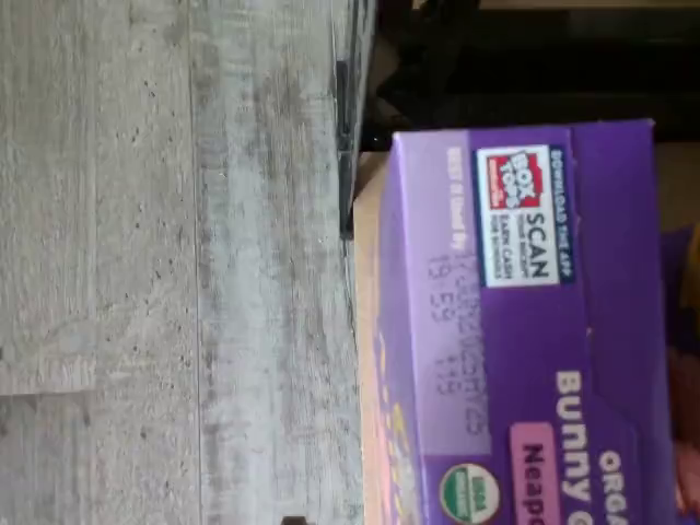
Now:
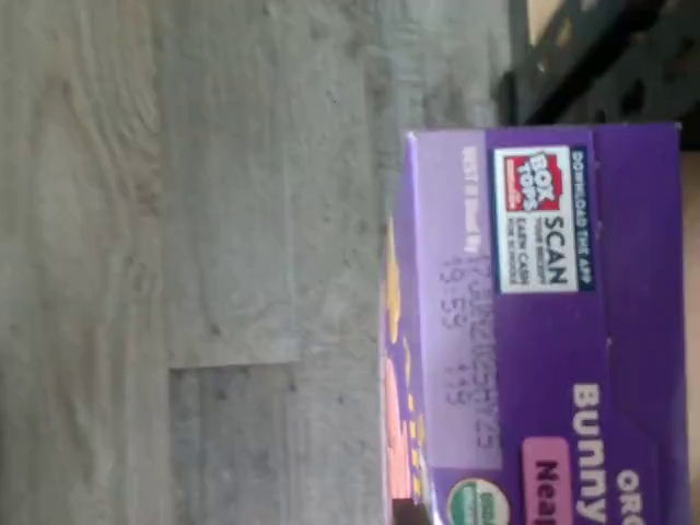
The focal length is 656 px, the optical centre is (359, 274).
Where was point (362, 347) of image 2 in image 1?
[173, 373]
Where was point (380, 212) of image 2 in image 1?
[200, 218]
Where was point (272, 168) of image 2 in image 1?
[76, 166]
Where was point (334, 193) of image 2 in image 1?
[147, 195]
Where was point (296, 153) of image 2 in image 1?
[105, 149]
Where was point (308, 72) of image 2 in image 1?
[123, 60]
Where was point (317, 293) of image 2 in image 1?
[122, 310]
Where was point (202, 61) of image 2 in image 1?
[3, 47]
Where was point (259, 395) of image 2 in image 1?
[47, 429]
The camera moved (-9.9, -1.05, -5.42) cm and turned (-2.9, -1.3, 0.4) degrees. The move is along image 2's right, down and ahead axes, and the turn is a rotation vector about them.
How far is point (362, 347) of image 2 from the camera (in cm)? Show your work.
In image 1: (173, 373)
Lens distortion: small
Without the rotation = (173, 373) rotated by (2.9, 1.3, -0.4) degrees = (191, 340)
Disparity in x = 191 − 362 = -171 px
Pixels from centre = 191 − 359 = -168 px
Depth = (focal length × move right − pixels from centre × move ahead) ÷ disparity = (656 × (-9.9) − (-168) × (-5.42)) ÷ (-171) = (-6494.4 − 910.56) ÷ (-171) = -7404.96 ÷ (-171) = 43.3 cm
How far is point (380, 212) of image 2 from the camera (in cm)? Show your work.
In image 1: (200, 218)
Lens distortion: small
Without the rotation = (200, 218) rotated by (2.9, 1.3, -0.4) degrees = (214, 186)
Disparity in x = 214 − 380 = -166 px
Pixels from centre = 214 − 359 = -145 px
Depth = (focal length × move right − pixels from centre × move ahead) ÷ disparity = (656 × (-9.9) − (-145) × (-5.42)) ÷ (-166) = (-6494.4 − 785.9) ÷ (-166) = -7280.3 ÷ (-166) = 43.9 cm
